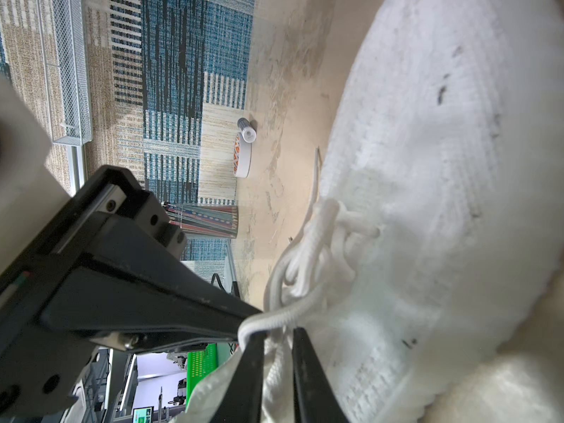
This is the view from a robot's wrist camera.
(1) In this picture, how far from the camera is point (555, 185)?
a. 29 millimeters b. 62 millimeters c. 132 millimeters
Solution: b. 62 millimeters
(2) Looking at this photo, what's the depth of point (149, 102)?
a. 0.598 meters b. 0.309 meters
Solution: a. 0.598 meters
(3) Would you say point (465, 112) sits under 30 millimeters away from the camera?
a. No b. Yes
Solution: a. No
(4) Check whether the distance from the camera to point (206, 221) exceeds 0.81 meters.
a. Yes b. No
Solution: b. No
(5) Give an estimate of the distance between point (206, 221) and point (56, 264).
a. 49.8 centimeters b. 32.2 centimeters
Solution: a. 49.8 centimeters
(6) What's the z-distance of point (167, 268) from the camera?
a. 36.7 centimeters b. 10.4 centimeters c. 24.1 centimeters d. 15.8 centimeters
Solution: b. 10.4 centimeters
